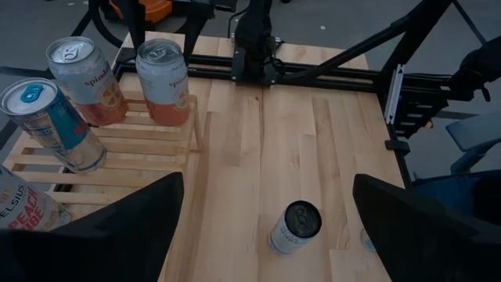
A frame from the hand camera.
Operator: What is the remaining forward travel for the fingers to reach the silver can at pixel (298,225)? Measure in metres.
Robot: 0.198 metres
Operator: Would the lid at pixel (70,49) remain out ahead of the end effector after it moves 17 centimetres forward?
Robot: yes
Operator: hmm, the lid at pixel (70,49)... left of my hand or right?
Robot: left
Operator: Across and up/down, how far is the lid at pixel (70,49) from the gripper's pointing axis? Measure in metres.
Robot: 0.237 metres left, then 0.058 metres up
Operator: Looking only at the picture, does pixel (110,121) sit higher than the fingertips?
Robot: yes
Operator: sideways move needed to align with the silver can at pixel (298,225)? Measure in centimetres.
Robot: 5.4 centimetres right
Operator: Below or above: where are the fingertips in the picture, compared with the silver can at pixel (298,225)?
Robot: above
